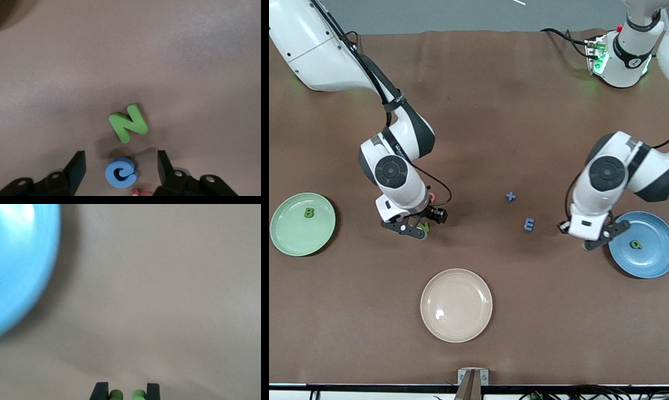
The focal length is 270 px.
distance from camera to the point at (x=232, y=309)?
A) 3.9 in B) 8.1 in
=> B)
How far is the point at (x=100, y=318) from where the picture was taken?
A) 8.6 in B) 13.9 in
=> A)
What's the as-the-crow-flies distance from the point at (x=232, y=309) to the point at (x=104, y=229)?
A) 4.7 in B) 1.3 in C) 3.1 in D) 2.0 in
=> A)
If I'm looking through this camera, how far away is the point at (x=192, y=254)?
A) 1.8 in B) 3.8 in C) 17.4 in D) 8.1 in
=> D)
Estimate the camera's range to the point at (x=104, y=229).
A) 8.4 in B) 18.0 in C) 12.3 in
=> A)
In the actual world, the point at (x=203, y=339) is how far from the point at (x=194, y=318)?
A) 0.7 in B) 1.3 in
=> A)
